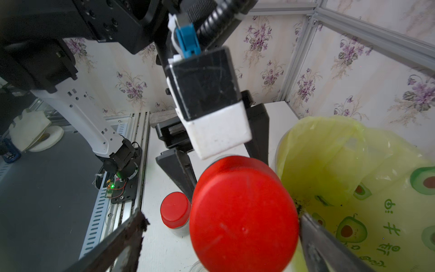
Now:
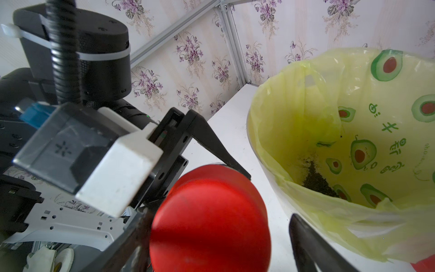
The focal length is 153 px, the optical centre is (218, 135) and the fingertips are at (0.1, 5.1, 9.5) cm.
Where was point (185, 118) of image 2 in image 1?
[256, 107]
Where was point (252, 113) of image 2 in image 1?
[289, 135]
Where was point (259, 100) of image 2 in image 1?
[301, 129]
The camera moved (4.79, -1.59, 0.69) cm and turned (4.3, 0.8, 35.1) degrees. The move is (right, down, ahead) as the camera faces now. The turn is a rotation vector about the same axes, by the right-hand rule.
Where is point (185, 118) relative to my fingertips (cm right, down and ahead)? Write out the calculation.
Match in image 1: (256, 107)
Lens distortion: small
With the camera's turn undone = (256, 107) rotated by (-4.3, -0.8, -35.1) degrees = (234, 102)
Shift in x = 234 - 185 = 49 px
Pixels from centre = 234 - 218 = 16 px
Depth = (focal length · move right - pixels from centre · move ahead) / shift = (153 · 4.79 - 16 · 0.69) / 49 = (732.87 - 11.04) / 49 = 721.83 / 49 = 14.7 cm
Right of the camera = (x - centre x) · depth / focal length = (185 - 218) · 14.7 / 153 = -3.2 cm
Down from the camera = (y - centre y) · depth / focal length = (118 - 135) · 14.7 / 153 = -1.6 cm
From the fingertips = (right, down, depth) - fingertips = (-3.2, -1.6, 14.7) - (0.1, 5.1, 9.5) = (-3.3, -6.7, 5.2) cm
Between the fingers? no
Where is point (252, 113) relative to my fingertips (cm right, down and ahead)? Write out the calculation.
Match in image 1: (289, 135)
Lens distortion: small
With the camera's turn undone = (289, 135) rotated by (-4.3, -0.8, -35.1) degrees = (277, 106)
Shift in x = 277 - 252 = 25 px
Pixels from centre = 277 - 218 = 59 px
Depth = (focal length · move right - pixels from centre · move ahead) / shift = (153 · 4.79 - 59 · 0.69) / 25 = (732.87 - 40.71) / 25 = 692.16 / 25 = 27.7 cm
Right of the camera ≈ 6.0 cm
Down from the camera ≈ -3.7 cm
From the fingertips = (right, down, depth) - fingertips = (6.0, -3.7, 27.7) - (0.1, 5.1, 9.5) = (5.9, -8.8, 18.2) cm
Between the fingers? no
